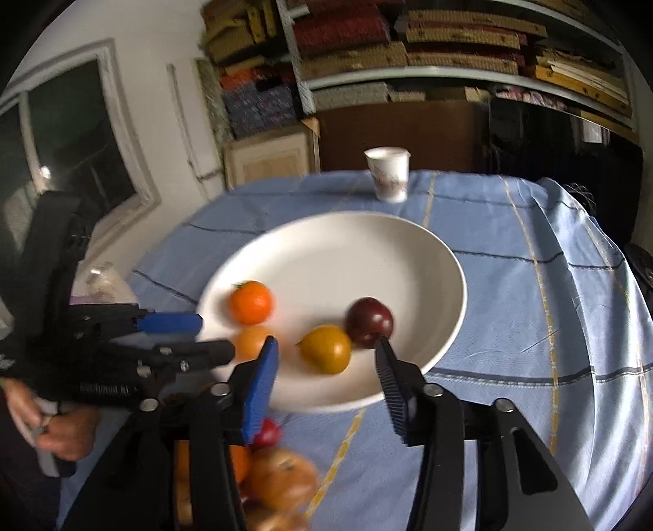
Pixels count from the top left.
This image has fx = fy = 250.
Of the point at (454, 318) and the point at (348, 213), which sits deeper in the scene? The point at (348, 213).
the depth at the point at (350, 87)? In cm, please. 100.9 centimeters.
Depth of the point at (296, 137) minus depth of the point at (502, 348)? In cm, please. 101.7 centimeters.
Give an estimate of the distance between the point at (476, 386) and the point at (454, 318). In cm, please. 5.9 centimeters.
Can you tell how far the point at (279, 99) is from the camera? In cm, please. 119.4 centimeters.
